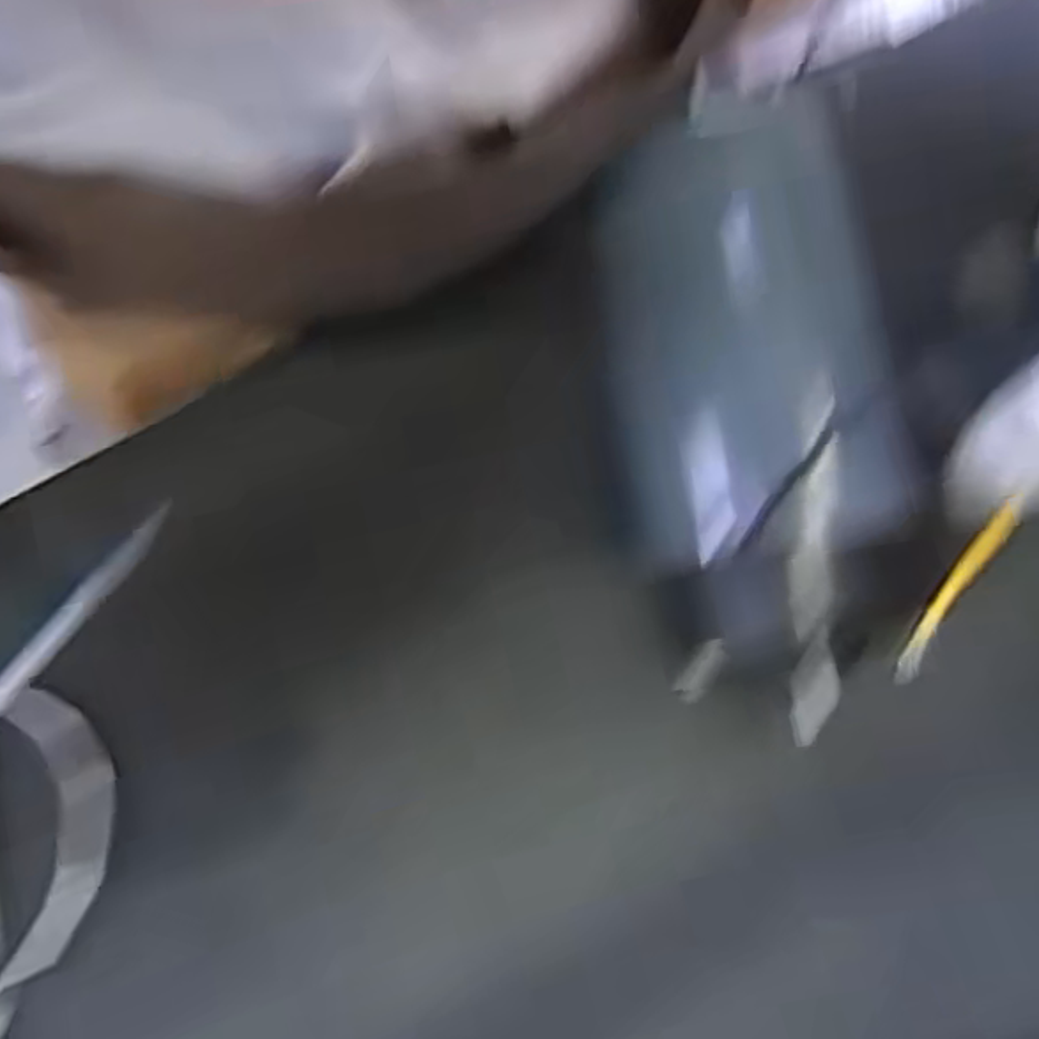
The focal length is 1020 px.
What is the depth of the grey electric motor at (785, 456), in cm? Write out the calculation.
Endpoints: (669, 124), (829, 720)
True size: about 18.6 cm
Size in pixels = sqrt((829 - 669)^2 + (720 - 124)^2) = 617 px
Distance from the camera = focal length * true size / size in pixels = 1020 * 18.6 / 617 = 30.7 cm
